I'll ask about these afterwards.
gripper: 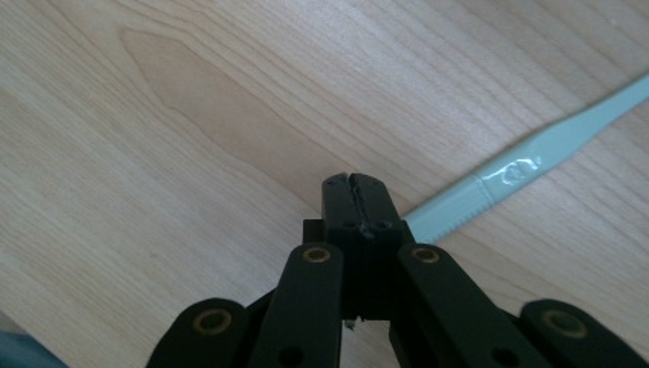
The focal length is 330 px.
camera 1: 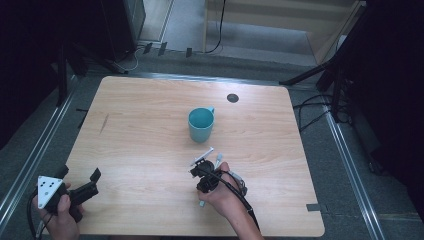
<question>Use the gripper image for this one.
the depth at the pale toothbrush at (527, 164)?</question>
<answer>10.4cm</answer>
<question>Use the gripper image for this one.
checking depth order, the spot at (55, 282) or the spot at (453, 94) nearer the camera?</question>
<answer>the spot at (453, 94)</answer>
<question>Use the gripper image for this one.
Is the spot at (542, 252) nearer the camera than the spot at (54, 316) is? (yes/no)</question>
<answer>yes</answer>
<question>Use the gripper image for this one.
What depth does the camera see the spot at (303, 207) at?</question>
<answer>11.8cm</answer>
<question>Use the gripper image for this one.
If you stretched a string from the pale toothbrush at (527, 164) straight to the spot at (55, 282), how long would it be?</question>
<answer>17.9cm</answer>
